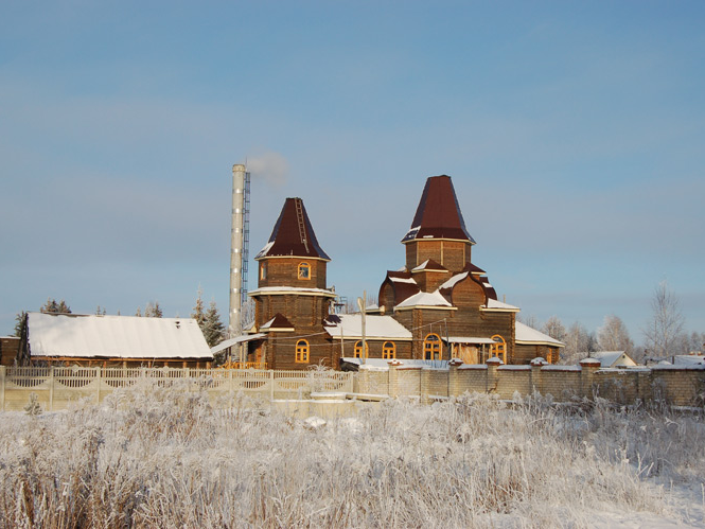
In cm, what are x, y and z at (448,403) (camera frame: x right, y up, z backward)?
(194, -280, -1552)

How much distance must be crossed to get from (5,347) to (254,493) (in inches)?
1105

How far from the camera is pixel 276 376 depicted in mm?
30044

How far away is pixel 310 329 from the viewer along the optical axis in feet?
119

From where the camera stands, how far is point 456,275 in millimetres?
39097

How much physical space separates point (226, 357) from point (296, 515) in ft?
121

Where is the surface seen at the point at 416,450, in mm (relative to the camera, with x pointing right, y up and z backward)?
(784, -2286, -9493)

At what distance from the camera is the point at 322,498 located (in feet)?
23.5

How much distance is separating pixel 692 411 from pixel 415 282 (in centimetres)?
2405

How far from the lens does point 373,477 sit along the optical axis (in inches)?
312

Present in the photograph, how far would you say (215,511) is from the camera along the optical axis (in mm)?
6495

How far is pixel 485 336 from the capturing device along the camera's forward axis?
37.4 metres

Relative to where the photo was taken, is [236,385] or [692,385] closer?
[692,385]

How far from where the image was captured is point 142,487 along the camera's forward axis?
676 cm

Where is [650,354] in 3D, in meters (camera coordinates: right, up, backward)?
(22.94, -6.95, -59.36)

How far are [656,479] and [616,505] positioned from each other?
76.4 inches

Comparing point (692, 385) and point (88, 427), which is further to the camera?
point (692, 385)

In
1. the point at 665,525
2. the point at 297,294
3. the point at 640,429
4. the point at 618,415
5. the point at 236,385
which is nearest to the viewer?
the point at 665,525

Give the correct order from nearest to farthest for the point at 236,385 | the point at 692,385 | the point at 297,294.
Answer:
the point at 692,385
the point at 236,385
the point at 297,294

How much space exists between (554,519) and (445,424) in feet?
19.7

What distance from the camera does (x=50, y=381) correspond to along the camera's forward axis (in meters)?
22.2

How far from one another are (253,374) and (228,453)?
18.4 metres

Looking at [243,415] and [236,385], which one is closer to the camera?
[243,415]
